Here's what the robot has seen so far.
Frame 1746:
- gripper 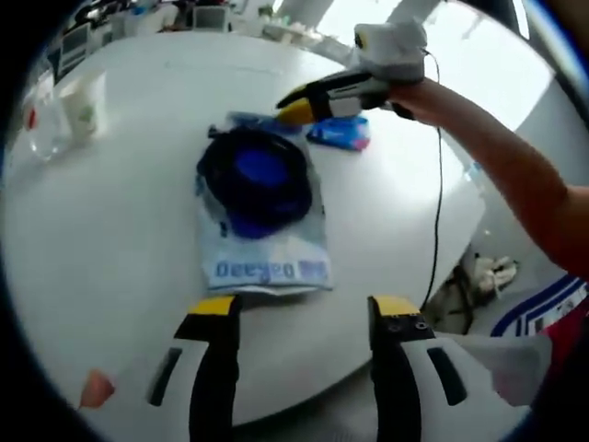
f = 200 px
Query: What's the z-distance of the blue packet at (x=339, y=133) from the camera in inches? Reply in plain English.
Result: The image puts the blue packet at (x=339, y=133) at a depth of 12.2 in.
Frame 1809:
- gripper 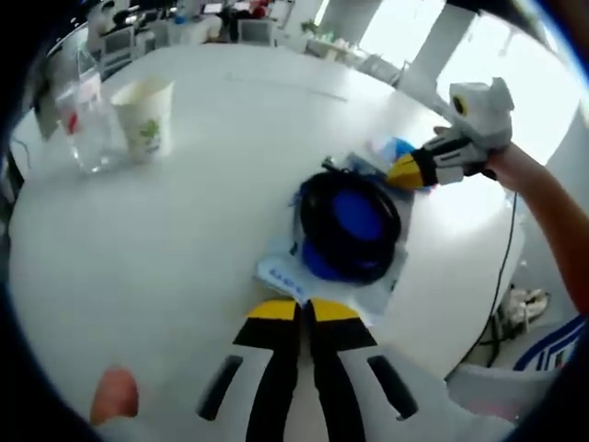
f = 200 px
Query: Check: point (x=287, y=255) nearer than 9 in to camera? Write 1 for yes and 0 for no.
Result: 1
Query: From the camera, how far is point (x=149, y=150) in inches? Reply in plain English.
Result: The z-distance from the camera to point (x=149, y=150) is 5.9 in.
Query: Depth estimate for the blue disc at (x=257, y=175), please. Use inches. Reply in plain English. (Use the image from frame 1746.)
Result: Along the camera's viewing axis, the blue disc at (x=257, y=175) is 7.2 in out.
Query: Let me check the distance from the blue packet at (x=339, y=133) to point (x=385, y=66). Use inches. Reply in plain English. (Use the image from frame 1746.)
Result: As the crow flies, the blue packet at (x=339, y=133) to point (x=385, y=66) is 6.8 in.
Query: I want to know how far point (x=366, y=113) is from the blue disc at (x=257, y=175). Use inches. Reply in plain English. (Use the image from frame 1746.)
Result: The straight-line distance between point (x=366, y=113) and the blue disc at (x=257, y=175) is 18.4 in.
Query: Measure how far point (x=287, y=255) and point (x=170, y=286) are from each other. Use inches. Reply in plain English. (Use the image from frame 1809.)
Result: The direct distance between point (x=287, y=255) and point (x=170, y=286) works out to 3.8 in.
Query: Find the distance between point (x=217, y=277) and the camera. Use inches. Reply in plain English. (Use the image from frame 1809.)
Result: Seen from the camera, point (x=217, y=277) lies at a depth of 5.1 in.
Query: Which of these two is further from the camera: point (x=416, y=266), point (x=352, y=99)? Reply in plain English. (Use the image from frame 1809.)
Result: Of the two, point (x=416, y=266) and point (x=352, y=99), the farther is point (x=352, y=99).
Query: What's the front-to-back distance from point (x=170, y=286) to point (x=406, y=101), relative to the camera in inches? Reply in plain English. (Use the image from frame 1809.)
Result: Measured from the camera, point (x=406, y=101) sits behind point (x=170, y=286) by 28.1 in.
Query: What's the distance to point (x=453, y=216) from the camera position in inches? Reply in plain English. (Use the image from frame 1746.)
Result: The estimated depth of point (x=453, y=216) from the camera is 16.5 in.
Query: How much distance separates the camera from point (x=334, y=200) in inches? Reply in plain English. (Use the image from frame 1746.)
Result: The z-distance from the camera to point (x=334, y=200) is 9.1 in.
